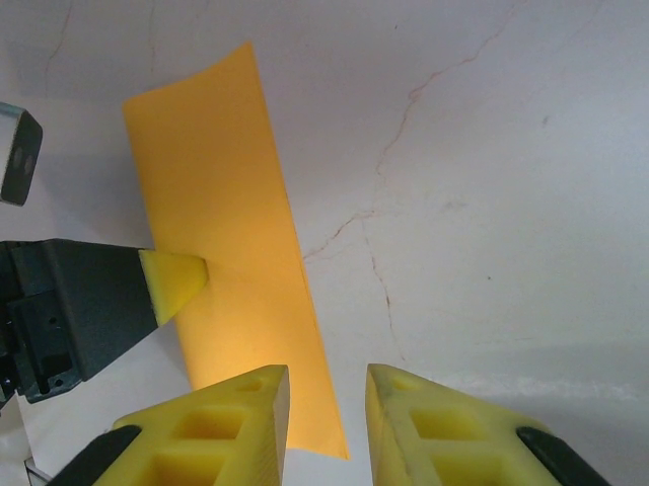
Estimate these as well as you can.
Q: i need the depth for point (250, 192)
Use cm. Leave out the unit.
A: 19.2
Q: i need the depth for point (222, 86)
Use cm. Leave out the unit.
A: 19.2
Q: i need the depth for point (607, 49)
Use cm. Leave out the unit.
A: 10.1
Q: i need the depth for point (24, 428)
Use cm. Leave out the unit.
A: 59.7
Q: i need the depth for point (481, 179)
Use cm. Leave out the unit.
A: 12.6
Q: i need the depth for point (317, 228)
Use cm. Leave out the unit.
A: 17.0
